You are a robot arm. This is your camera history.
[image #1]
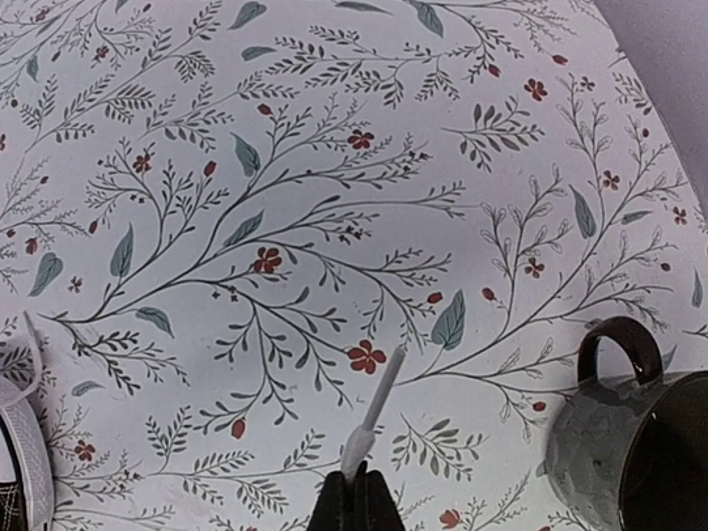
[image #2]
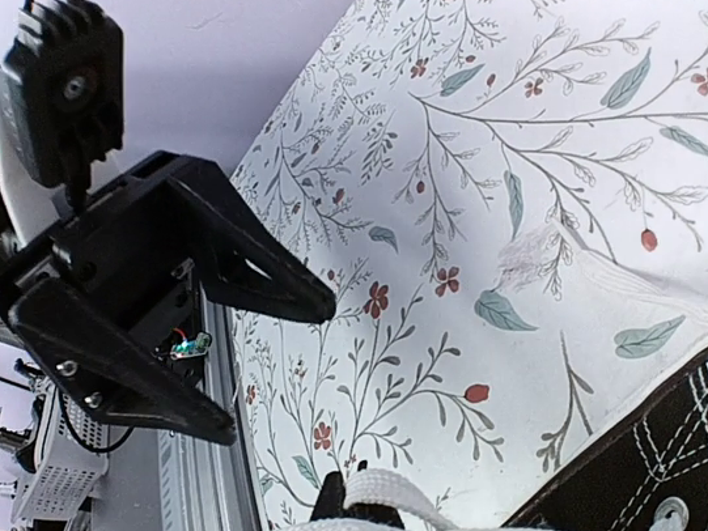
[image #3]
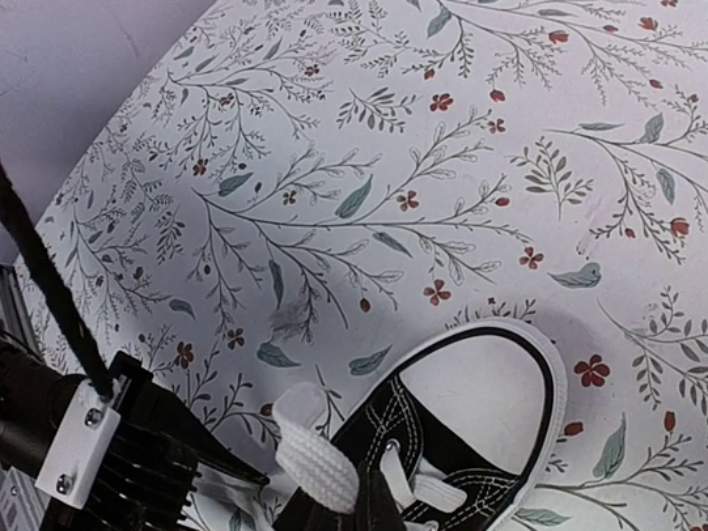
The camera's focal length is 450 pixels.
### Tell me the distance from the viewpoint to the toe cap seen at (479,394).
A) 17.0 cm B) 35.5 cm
A

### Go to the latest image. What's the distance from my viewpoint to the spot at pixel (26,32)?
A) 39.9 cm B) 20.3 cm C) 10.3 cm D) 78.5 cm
A

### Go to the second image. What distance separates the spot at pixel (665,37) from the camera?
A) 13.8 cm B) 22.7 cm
A

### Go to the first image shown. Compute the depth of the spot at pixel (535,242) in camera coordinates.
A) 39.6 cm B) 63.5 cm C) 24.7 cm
C

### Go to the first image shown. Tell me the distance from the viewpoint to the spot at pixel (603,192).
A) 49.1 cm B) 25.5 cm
B

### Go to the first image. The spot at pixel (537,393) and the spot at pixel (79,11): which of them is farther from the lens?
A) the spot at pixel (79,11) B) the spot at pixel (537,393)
A

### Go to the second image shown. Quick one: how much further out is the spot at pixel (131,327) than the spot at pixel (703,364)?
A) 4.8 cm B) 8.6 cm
B

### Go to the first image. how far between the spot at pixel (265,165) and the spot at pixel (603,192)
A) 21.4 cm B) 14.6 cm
A

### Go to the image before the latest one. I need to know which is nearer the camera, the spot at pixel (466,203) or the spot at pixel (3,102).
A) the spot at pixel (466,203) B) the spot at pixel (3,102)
B

